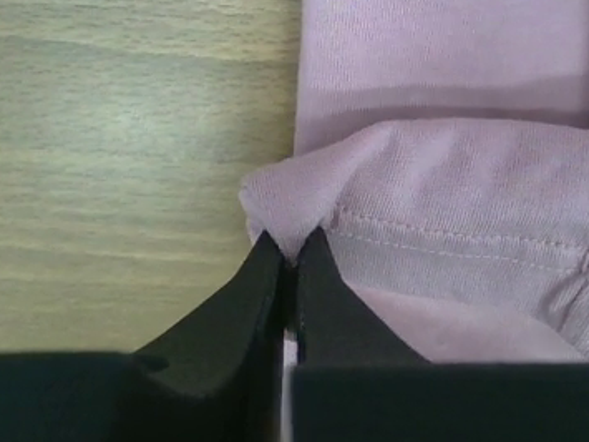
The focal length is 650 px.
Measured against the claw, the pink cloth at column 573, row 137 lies right.
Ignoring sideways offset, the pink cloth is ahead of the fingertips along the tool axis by 1.8 cm.
